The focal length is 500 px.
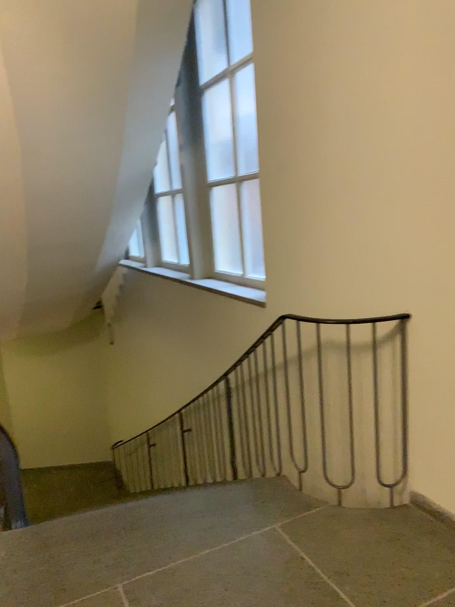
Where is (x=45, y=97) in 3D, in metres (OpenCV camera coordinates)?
(-1.21, -1.33, 3.36)

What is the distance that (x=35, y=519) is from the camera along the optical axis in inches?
98.7

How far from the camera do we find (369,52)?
227 cm

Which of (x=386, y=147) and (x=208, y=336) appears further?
(x=208, y=336)

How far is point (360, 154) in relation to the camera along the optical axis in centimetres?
242

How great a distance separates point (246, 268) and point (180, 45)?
1.98m

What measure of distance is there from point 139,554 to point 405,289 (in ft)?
5.39

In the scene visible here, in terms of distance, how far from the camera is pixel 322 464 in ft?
10.1

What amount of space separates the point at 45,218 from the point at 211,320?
1.79 m

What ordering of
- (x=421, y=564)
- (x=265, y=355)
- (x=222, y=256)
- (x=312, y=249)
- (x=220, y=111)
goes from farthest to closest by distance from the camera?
(x=222, y=256) > (x=220, y=111) > (x=265, y=355) > (x=312, y=249) > (x=421, y=564)

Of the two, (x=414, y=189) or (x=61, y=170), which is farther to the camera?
(x=61, y=170)

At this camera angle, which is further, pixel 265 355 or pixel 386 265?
pixel 265 355

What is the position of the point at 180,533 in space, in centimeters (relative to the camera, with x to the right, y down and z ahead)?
(-21, 107, 228)

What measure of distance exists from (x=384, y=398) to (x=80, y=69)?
8.85ft

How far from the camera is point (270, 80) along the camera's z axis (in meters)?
3.06

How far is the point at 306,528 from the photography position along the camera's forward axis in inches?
88.1

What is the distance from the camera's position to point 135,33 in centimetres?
311

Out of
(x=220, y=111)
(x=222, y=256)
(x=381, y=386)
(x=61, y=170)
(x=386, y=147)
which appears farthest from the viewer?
(x=222, y=256)

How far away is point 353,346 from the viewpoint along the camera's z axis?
268cm

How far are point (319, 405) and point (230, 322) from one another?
1.37m

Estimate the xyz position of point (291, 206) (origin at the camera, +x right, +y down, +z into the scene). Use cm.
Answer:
(39, -55, 305)

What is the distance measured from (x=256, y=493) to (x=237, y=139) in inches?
112

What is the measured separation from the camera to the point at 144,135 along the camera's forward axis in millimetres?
4082
